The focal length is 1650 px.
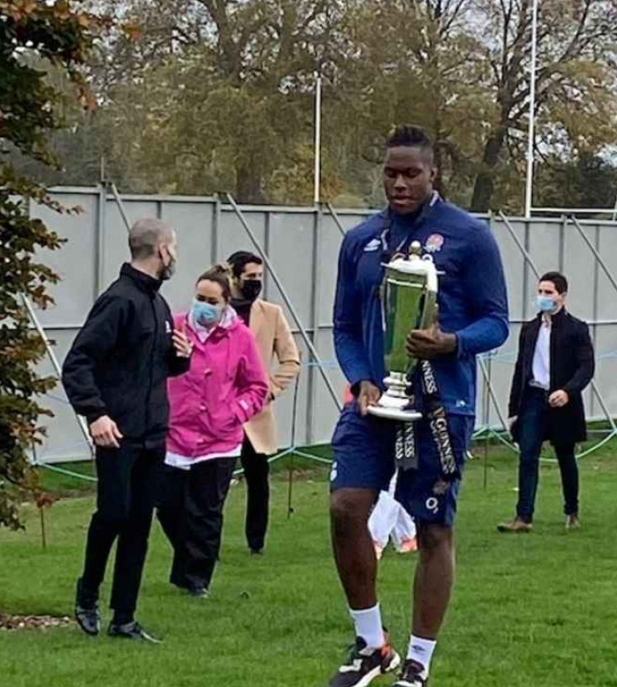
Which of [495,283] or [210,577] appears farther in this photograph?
[210,577]

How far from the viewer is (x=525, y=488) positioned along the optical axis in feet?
44.8

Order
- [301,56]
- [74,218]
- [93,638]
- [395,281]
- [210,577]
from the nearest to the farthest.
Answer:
[395,281] < [93,638] < [210,577] < [74,218] < [301,56]

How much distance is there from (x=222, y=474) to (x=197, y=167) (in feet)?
114

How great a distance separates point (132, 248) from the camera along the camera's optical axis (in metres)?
8.42

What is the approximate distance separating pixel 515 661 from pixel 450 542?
1196 mm

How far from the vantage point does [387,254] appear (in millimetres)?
6716

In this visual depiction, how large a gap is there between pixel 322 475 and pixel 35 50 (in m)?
11.7

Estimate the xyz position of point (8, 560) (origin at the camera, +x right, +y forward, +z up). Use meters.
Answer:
(-2.16, 11.93, -1.57)

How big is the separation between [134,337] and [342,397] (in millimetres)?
14275

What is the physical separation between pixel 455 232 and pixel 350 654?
1.82 m

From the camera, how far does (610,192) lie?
57039mm

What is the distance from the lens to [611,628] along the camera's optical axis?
28.2ft

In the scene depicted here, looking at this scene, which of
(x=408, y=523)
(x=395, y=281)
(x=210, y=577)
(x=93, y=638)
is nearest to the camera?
(x=395, y=281)

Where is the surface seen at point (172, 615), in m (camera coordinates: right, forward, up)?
(-0.76, 9.26, -1.52)

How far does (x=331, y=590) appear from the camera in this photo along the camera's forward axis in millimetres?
10177

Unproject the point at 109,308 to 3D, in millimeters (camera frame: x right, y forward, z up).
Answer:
(-982, 8141, 174)

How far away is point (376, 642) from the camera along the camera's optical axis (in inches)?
271

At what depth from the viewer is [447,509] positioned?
260 inches

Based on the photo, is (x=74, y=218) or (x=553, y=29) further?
(x=553, y=29)

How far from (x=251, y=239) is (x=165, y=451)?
12.6 metres

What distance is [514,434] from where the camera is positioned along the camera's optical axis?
13.9m
